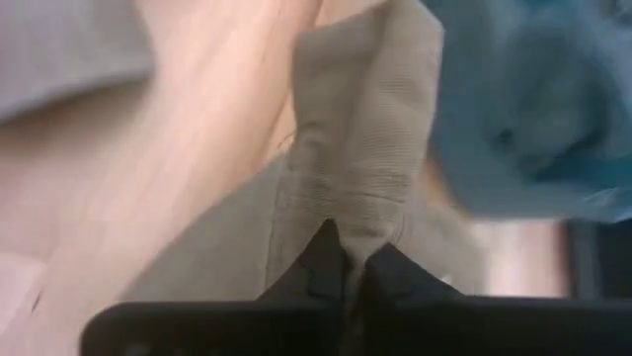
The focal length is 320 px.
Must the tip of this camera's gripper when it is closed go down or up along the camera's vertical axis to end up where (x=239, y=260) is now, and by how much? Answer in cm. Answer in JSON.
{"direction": "down", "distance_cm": 3.4}

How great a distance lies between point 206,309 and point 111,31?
0.681 feet

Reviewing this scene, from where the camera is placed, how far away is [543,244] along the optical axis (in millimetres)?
375

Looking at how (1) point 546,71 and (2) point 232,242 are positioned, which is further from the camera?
(1) point 546,71

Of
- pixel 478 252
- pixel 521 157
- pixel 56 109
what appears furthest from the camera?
pixel 478 252

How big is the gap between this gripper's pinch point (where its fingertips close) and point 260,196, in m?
0.129

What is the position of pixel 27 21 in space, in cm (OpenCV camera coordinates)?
(-14.1, -7.8, 15.7)

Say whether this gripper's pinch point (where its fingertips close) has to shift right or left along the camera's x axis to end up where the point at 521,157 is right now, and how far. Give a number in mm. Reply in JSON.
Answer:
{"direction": "right", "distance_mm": 158}

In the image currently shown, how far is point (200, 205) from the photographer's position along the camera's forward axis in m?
0.215

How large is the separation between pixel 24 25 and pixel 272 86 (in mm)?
152

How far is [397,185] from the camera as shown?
3.80 inches

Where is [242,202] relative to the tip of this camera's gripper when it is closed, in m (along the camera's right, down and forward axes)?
(-0.060, -0.003, 0.114)

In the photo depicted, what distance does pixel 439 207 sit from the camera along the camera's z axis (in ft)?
1.036

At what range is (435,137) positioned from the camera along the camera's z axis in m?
0.313

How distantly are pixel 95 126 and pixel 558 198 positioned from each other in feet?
1.071

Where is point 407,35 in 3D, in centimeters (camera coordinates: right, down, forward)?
(3.1, -4.8, 10.6)

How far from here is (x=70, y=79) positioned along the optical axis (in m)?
0.162

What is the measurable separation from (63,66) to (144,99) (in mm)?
57

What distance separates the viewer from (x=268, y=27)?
10.93 inches

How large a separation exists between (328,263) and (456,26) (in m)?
0.253

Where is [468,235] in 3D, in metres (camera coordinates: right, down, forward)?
(0.157, 0.056, 0.323)

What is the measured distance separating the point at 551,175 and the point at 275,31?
0.255 metres

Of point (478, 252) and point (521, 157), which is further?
point (478, 252)

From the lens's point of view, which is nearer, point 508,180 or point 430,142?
point 508,180

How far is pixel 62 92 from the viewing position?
0.164 m

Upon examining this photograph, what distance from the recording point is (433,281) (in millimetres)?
66

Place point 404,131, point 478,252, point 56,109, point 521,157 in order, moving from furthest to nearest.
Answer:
point 478,252
point 521,157
point 56,109
point 404,131
